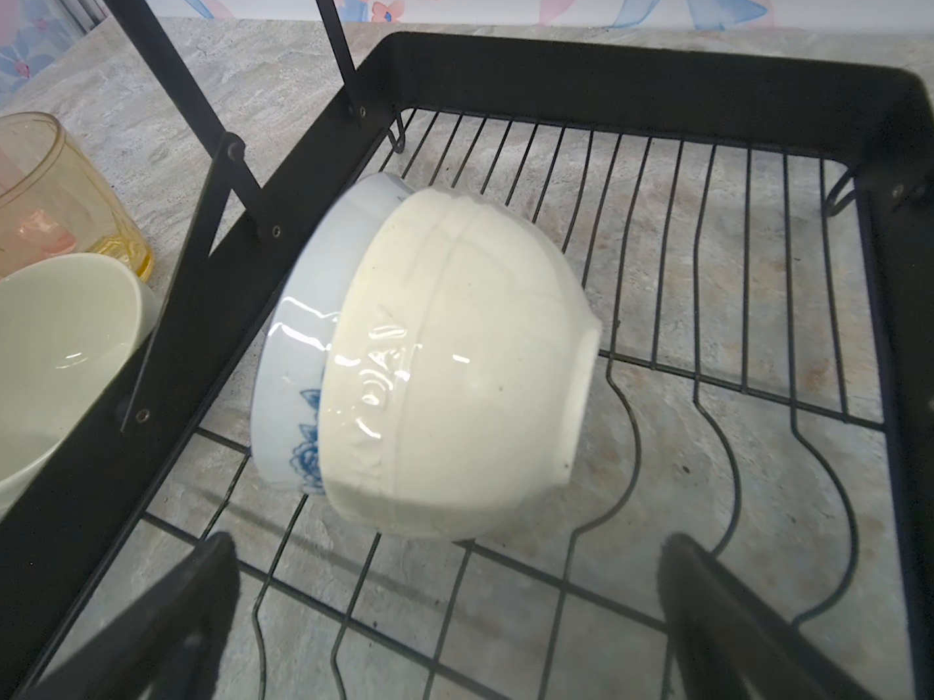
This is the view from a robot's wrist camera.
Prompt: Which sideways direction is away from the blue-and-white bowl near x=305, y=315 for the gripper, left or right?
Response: right

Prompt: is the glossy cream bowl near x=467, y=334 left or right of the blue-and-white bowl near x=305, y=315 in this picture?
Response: right

